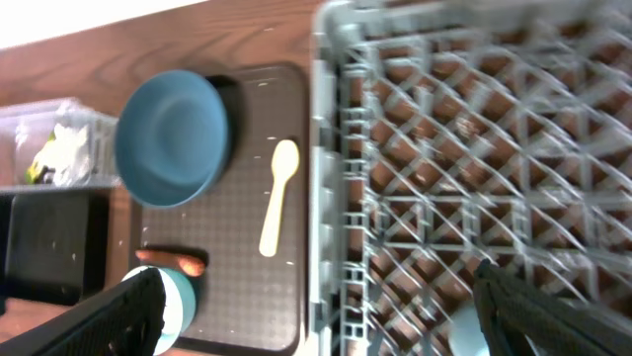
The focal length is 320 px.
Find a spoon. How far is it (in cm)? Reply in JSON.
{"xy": [286, 158], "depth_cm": 44.1}
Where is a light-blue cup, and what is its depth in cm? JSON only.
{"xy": [179, 312], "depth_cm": 42.9}
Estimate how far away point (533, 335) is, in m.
0.072
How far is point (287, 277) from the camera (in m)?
0.432
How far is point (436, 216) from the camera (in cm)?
37.5
